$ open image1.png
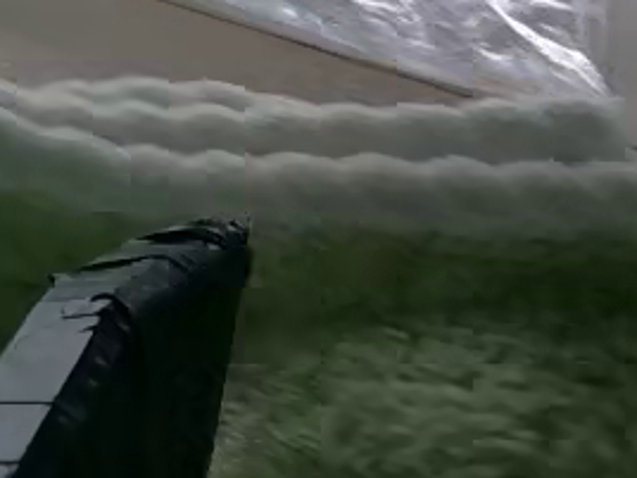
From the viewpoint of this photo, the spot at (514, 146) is 13.1 centimeters away.
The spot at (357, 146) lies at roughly 13.0 centimeters from the camera.
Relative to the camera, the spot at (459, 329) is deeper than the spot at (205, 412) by 3.0 centimeters.
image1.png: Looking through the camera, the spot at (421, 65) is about 19.0 centimeters away.
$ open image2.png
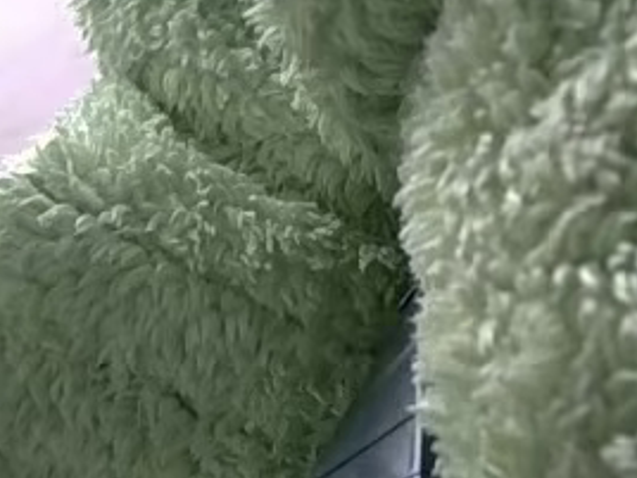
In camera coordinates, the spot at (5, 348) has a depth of 9.5 centimeters.
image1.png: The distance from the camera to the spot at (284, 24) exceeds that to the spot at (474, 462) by 8.7 centimeters.
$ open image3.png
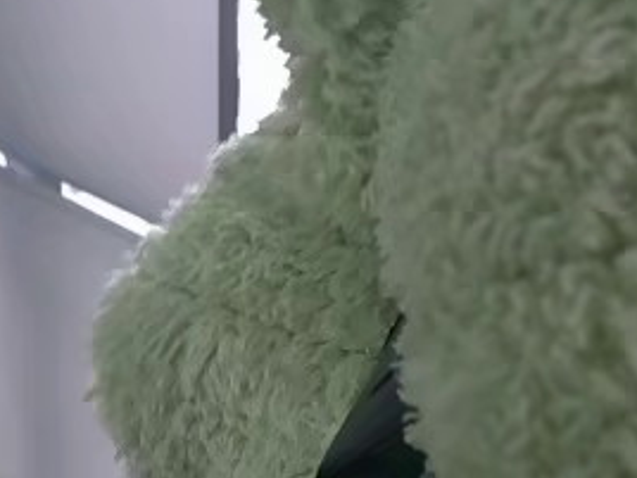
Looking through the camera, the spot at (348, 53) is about 8.5 centimeters away.
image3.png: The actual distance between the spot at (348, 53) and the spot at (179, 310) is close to 4.0 centimeters.
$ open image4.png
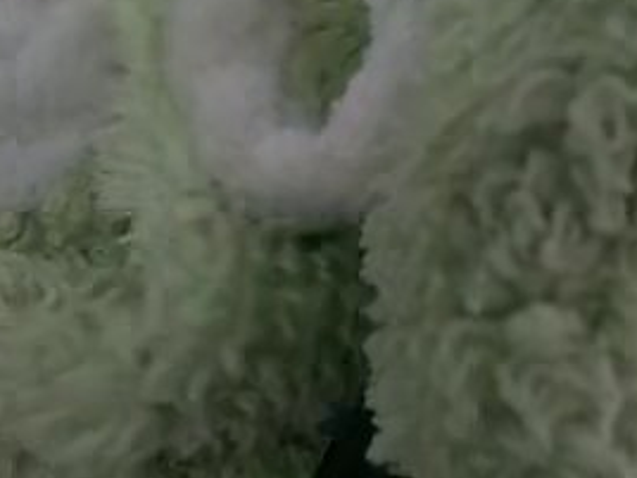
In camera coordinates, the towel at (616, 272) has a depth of 5.3 centimeters.
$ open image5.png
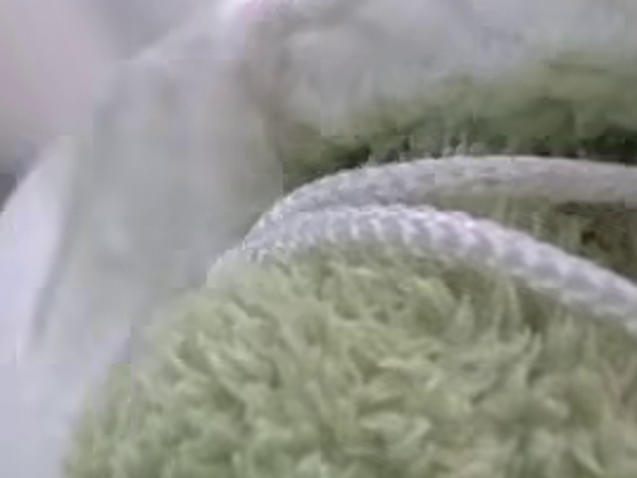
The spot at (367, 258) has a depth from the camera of 6.5 centimeters.
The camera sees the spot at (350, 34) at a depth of 7.9 centimeters.
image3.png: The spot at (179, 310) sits 11.0 centimeters from the camera.
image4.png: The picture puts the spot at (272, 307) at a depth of 7.2 centimeters.
